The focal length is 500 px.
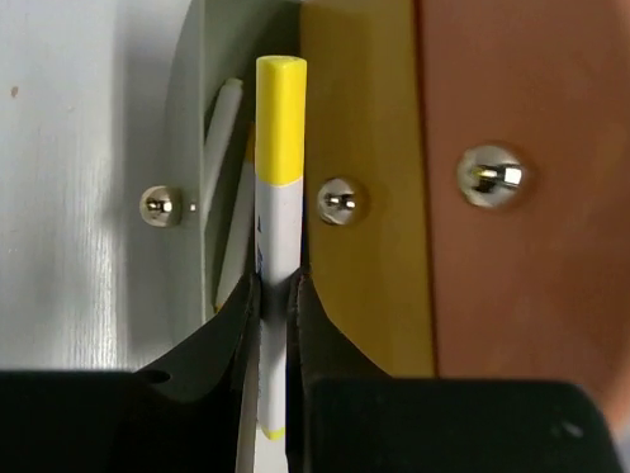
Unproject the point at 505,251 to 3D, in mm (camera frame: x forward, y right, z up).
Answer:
(158, 60, -5)

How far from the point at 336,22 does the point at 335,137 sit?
0.053 meters

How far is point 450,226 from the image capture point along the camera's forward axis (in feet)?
0.571

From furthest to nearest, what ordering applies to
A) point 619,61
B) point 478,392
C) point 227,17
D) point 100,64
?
point 100,64, point 227,17, point 619,61, point 478,392

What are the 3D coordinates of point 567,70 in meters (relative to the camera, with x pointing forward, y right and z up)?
(0.140, 0.071, 0.047)

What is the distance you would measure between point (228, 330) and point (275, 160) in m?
0.043

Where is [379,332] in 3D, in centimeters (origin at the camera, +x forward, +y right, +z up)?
(20.7, 2.7, -4.0)

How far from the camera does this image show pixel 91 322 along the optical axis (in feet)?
0.929

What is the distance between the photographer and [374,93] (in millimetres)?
203

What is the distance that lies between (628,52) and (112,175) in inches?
10.24

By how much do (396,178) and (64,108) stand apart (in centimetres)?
20.3

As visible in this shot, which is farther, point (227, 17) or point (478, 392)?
point (227, 17)

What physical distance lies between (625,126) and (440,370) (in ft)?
0.329

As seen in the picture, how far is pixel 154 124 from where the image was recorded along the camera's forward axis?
0.307 m

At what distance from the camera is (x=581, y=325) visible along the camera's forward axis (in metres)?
0.140

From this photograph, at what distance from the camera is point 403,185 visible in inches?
7.55

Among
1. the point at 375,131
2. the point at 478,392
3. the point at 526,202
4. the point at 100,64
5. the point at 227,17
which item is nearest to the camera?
the point at 478,392

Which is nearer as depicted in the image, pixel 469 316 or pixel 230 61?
pixel 469 316

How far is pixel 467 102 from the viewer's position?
167mm

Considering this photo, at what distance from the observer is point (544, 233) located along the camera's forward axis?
0.147 meters

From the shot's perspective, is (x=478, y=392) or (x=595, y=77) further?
(x=595, y=77)

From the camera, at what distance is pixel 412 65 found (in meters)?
0.186

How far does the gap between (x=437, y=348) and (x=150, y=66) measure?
24.3cm
